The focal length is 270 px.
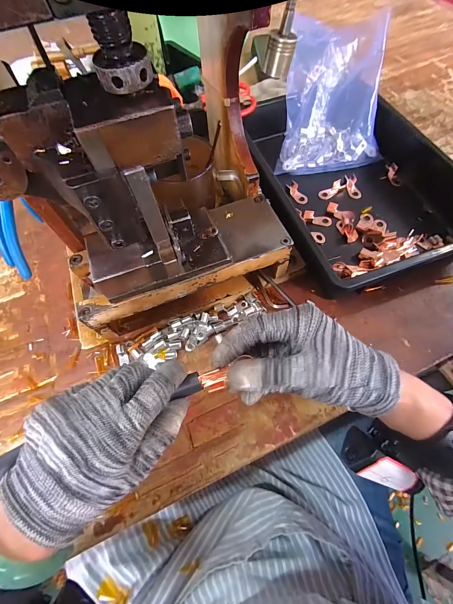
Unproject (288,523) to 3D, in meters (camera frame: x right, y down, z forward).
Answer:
(0.073, 0.261, 0.323)

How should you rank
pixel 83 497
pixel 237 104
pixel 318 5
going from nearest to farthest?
1. pixel 83 497
2. pixel 237 104
3. pixel 318 5

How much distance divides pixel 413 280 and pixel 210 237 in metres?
0.277

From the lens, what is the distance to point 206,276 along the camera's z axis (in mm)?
298

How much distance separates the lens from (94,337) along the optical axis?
339 millimetres

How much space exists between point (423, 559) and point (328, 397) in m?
0.998

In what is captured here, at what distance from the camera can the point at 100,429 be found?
0.535ft

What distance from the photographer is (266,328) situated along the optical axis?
20.6 centimetres

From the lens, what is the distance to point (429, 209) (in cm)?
41.2

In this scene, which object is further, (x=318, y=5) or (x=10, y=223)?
(x=318, y=5)

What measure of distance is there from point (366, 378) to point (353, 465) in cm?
9.2

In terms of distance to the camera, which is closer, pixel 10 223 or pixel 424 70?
pixel 10 223

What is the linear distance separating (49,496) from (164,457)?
0.145m

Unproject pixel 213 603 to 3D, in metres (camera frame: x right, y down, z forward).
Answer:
(-0.013, 0.312, 0.284)

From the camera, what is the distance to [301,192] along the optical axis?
444mm

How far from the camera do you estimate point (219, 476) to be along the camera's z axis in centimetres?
28.2

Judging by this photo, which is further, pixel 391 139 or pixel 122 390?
pixel 391 139

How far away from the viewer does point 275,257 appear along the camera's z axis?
0.315 meters

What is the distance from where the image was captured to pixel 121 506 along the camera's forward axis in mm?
271

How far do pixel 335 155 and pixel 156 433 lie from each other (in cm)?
48.0

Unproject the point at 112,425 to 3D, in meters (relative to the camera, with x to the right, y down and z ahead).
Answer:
(-0.068, 0.074, 0.165)

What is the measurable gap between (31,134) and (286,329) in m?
0.205

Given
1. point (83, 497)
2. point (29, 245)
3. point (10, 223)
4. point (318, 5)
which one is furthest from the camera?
point (318, 5)
